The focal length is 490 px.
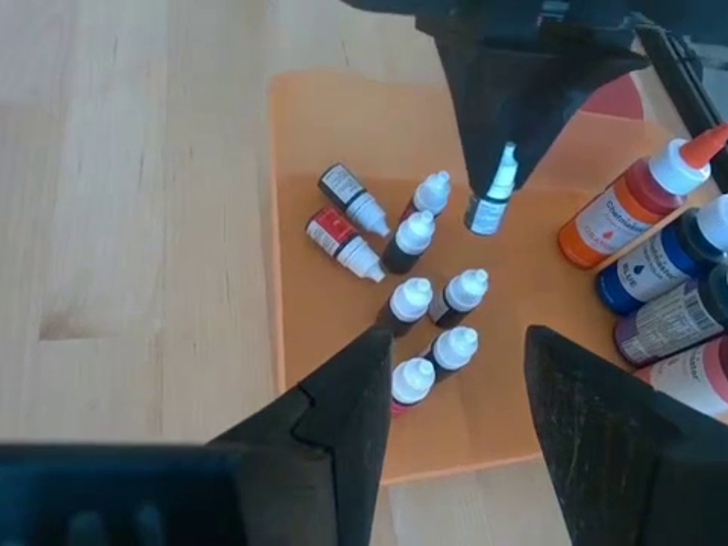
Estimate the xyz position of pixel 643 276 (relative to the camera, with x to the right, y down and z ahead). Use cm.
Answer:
(16.6, 0.2, 27.6)

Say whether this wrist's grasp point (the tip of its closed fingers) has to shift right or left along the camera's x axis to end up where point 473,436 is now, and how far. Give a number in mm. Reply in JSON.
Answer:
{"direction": "right", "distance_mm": 34}

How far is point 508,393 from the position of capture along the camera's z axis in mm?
259

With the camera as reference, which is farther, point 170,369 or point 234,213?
point 234,213

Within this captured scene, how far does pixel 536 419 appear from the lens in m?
0.095

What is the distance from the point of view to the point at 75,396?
0.212 metres

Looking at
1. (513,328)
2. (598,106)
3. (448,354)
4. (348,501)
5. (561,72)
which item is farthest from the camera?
(598,106)

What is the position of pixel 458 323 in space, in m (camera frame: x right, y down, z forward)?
(0.054, 0.028, 0.272)

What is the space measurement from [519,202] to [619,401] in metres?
0.279

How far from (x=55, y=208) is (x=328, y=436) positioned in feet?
0.782

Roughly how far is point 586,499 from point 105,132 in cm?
28.6

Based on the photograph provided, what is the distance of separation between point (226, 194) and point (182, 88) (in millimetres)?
79

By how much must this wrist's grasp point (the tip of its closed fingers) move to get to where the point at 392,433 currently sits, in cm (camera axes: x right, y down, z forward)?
(-0.8, 5.8, 12.8)

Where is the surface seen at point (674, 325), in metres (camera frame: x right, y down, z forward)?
(0.175, 0.030, 0.261)

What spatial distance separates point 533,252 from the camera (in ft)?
1.021

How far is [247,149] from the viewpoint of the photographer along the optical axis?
293 mm

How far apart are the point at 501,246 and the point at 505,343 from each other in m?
0.066

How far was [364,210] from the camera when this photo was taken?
0.270m

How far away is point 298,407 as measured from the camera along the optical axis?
7.1cm

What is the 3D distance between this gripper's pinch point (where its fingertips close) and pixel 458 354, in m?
0.111

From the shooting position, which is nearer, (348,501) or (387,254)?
(348,501)

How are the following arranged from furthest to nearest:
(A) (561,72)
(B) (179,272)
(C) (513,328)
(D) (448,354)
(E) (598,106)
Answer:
(E) (598,106)
(C) (513,328)
(B) (179,272)
(D) (448,354)
(A) (561,72)

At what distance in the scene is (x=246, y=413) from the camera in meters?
0.224

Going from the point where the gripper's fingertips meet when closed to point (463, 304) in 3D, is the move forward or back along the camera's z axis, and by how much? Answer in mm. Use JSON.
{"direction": "forward", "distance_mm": 135}

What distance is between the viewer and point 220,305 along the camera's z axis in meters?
0.245

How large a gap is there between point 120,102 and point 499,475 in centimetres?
28.4
